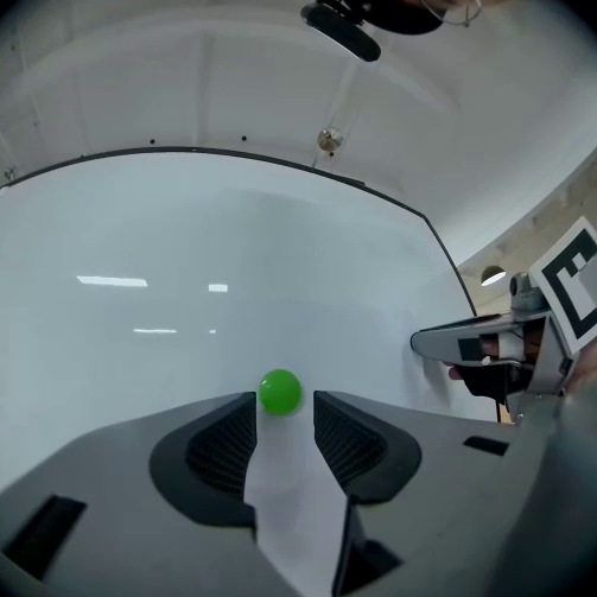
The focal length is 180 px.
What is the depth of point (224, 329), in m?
0.123
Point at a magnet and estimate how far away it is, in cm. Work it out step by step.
Position in the image: (279, 391)
Edge pixels: (280, 369), (280, 416)
Size in pixels = 416 − 369 = 47 px
True size ≈ 3.1 cm
Depth = focal length × true size ÷ size in pixels = 180 × 3.1 ÷ 47 = 11.9 cm
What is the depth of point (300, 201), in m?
0.217
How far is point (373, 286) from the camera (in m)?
0.194
